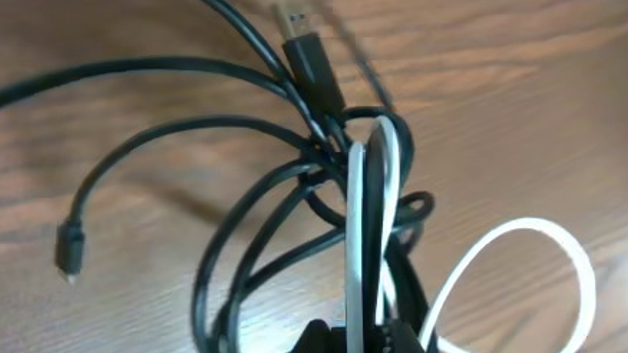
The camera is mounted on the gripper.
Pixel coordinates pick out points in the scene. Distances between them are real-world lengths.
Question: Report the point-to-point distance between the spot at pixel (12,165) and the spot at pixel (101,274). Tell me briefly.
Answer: Just about 0.072m.

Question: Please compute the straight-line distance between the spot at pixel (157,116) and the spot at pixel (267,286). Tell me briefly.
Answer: 0.120m

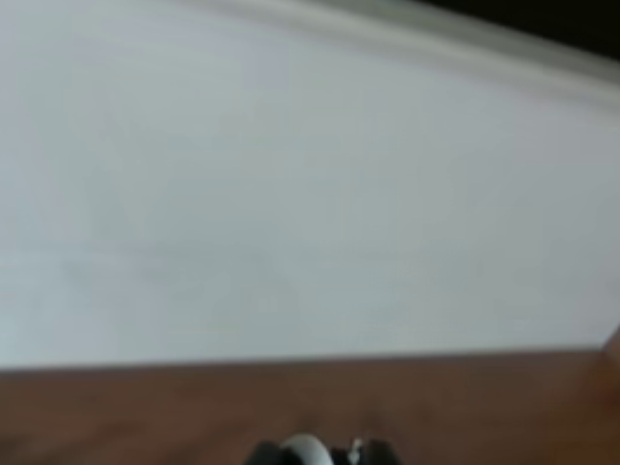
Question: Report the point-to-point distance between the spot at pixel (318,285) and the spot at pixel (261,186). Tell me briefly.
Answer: Just about 0.154m.

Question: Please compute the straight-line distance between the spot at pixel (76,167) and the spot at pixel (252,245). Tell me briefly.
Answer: 0.179m

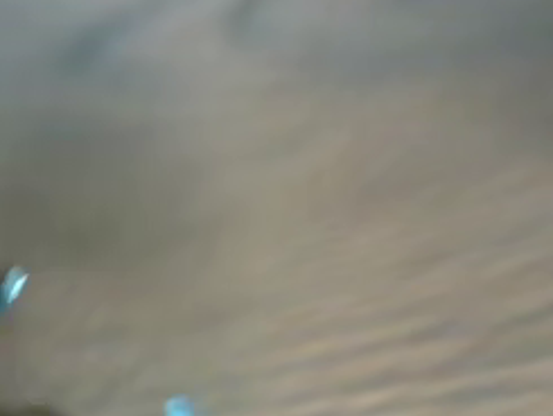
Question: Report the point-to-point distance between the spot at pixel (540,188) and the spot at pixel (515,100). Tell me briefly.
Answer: Just about 0.053m.

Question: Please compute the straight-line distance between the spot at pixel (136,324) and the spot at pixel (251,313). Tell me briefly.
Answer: 0.055m

